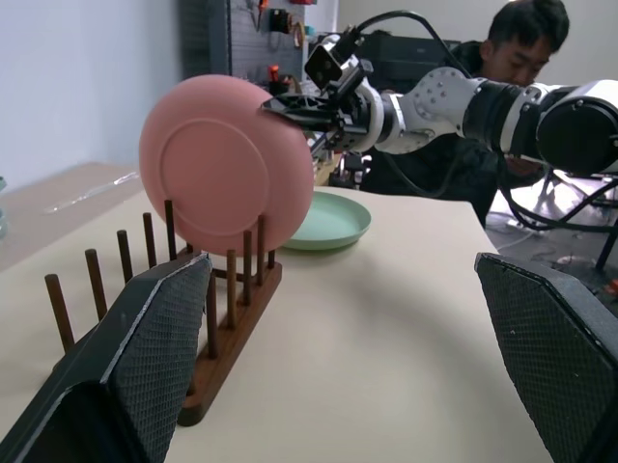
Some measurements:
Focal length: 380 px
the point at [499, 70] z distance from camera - 36.8 inches
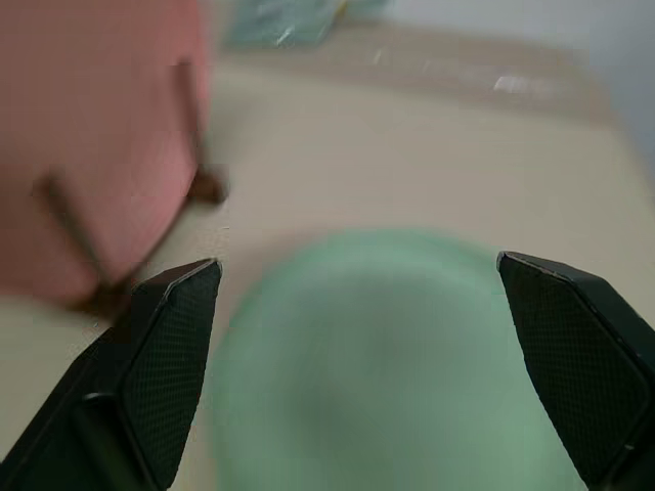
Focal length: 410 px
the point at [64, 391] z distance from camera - 2.3 inches
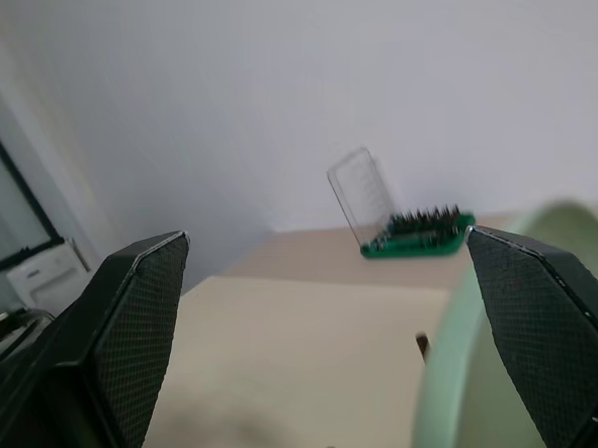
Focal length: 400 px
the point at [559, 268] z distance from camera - 2.8 inches
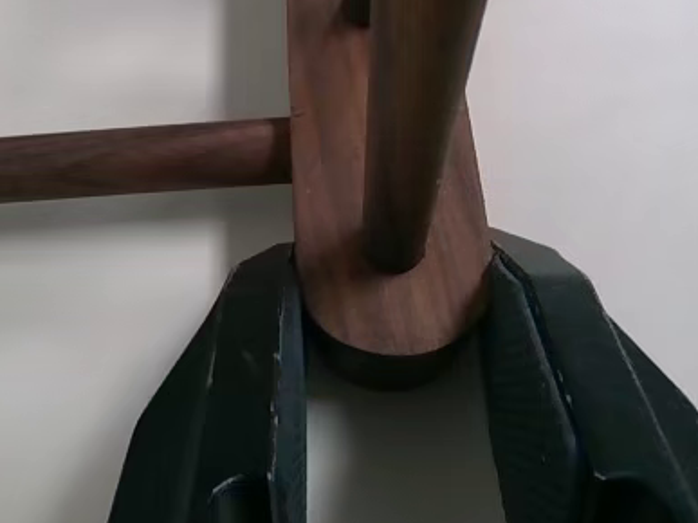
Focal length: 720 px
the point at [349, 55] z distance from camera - 4.0 inches
